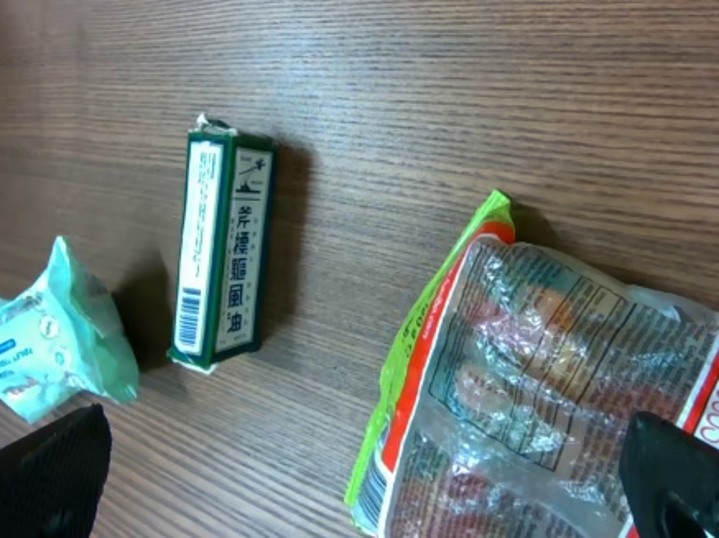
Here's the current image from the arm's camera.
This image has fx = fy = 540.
**Is the teal packet at <46, 349> sitting left or right of the fingertips?**
Going by the photo, left.

**Find the distance between the teal packet at <46, 349> and the camera. (in inches)**
The depth is 9.8 inches.

